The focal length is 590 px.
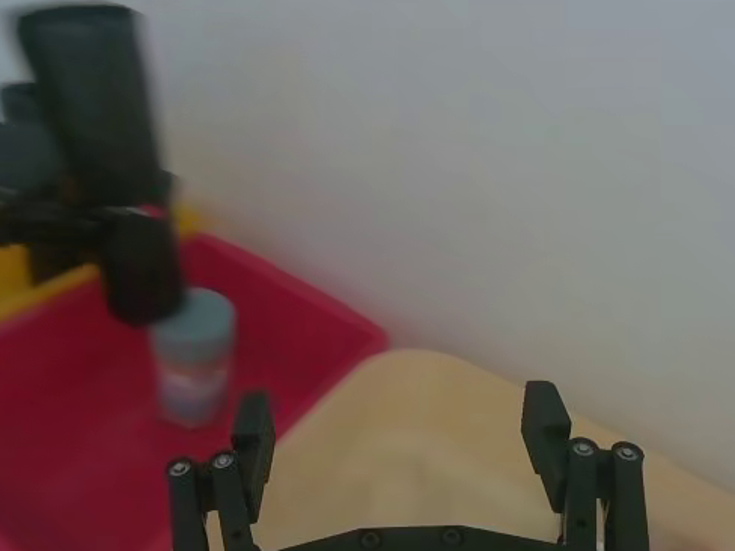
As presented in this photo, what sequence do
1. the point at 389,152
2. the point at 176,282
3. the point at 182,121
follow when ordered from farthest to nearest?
the point at 182,121 → the point at 389,152 → the point at 176,282

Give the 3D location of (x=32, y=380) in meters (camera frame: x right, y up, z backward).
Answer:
(-0.204, -0.064, -0.358)

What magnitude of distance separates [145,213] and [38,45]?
0.281 ft

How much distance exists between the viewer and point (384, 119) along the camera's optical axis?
371mm

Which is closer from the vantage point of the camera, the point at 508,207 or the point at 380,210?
the point at 508,207

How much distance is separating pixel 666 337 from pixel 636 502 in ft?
0.689

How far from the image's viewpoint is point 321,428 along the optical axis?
12.55 inches

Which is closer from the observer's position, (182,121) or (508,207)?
(508,207)

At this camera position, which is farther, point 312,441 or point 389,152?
point 389,152

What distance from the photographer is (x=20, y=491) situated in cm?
32.8

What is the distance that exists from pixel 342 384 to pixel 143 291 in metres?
0.121

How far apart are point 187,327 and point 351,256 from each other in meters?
0.135

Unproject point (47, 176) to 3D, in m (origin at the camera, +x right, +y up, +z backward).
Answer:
(-0.157, 0.048, -0.291)

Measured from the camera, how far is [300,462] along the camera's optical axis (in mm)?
310

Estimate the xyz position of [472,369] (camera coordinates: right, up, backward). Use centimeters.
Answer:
(6.3, -5.7, -35.4)

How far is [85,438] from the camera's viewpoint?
0.360 metres

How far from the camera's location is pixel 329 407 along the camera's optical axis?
1.066 feet

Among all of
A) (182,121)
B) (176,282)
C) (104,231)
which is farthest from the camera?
(182,121)

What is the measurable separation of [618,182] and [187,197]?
34.9 cm

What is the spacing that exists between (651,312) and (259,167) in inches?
11.29

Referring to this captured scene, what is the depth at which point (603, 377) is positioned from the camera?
1.134ft

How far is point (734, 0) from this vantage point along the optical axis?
251mm

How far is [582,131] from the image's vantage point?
0.303 meters
